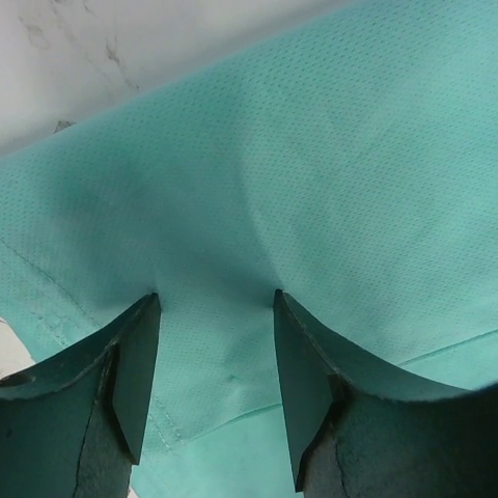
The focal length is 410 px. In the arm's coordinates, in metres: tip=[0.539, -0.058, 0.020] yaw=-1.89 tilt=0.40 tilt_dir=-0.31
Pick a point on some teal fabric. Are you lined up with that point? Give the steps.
Teal fabric: pixel (352, 165)
Going straight down, the gripper lands at: (214, 301)
Gap right in the picture ≈ 0.043 m
Gap up in the picture ≈ 0.051 m
Picture right, in the arm's axes = (cos(yaw), sin(yaw)) = (cos(-1.89), sin(-1.89)) = (-0.314, -0.949)
Picture up, in the arm's axes = (-sin(yaw), cos(yaw)) = (0.949, -0.314)
Move = gap right · picture right + gap up · picture up = 0.043 · (-0.314, -0.949) + 0.051 · (0.949, -0.314) = (0.035, -0.057) m
Target = tip + move = (0.539, -0.058) + (0.035, -0.057) = (0.574, -0.115) m
Length of the move = √(0.035² + (-0.057)²) = 0.067 m
Lined up (within 0.02 m)? 0.067 ≥ 0.02, so no
